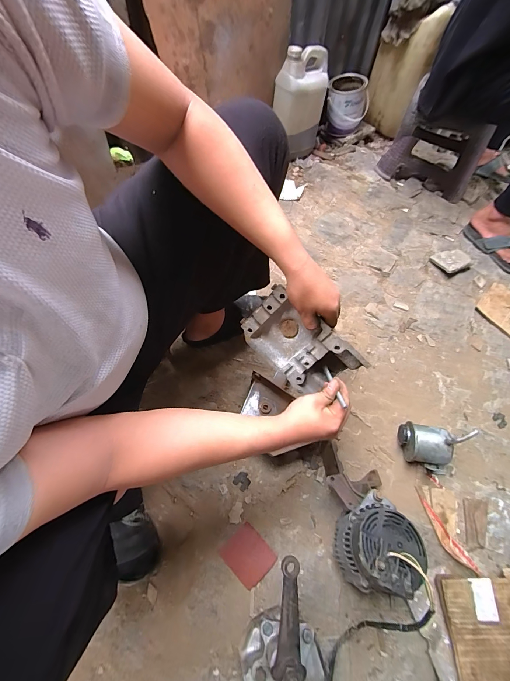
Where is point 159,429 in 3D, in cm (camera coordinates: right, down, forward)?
(-13.4, 12.5, 40.4)

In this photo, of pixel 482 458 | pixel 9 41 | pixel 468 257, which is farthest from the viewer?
pixel 468 257

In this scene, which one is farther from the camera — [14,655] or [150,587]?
[150,587]

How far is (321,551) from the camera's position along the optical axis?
0.628m

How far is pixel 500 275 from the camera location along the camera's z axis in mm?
917

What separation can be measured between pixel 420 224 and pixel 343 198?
286 mm

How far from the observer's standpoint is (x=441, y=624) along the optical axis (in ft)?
1.818

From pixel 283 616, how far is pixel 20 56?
2.263 ft

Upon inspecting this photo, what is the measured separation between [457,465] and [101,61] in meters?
0.947

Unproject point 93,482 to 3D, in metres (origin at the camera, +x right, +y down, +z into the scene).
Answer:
(-0.185, 0.162, 0.327)

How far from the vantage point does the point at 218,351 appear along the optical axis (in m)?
0.809

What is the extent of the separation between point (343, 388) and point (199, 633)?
1.872 feet

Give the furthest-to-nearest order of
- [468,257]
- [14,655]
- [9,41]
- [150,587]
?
1. [468,257]
2. [150,587]
3. [14,655]
4. [9,41]

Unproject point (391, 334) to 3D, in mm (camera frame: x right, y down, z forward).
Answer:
(405, -17, 847)

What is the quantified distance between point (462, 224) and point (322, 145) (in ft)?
2.031

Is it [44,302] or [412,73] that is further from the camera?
[412,73]

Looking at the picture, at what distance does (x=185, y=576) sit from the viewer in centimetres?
60.4

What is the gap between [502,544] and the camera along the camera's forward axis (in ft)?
2.078

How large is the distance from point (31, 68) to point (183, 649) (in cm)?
86.4

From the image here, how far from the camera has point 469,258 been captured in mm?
906

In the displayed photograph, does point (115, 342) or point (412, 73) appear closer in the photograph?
point (115, 342)

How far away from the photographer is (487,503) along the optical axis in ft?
2.179

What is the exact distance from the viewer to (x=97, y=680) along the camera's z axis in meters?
0.526
